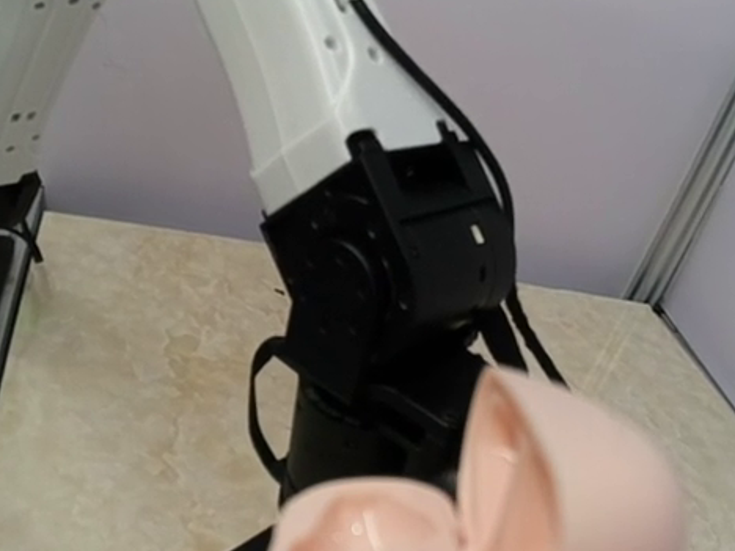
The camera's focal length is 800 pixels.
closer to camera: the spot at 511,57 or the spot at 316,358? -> Looks like the spot at 316,358.
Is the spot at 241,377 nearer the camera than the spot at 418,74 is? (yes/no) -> No
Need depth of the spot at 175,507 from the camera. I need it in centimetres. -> Depth: 48.6cm.
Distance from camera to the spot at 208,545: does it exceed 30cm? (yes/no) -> Yes
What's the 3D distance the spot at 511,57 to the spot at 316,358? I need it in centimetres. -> Approximately 61.0cm.
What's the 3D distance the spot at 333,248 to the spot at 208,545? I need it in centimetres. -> Just about 28.0cm.
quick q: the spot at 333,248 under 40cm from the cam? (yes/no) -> Yes
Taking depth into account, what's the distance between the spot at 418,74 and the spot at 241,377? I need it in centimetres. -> About 37.1cm apart.
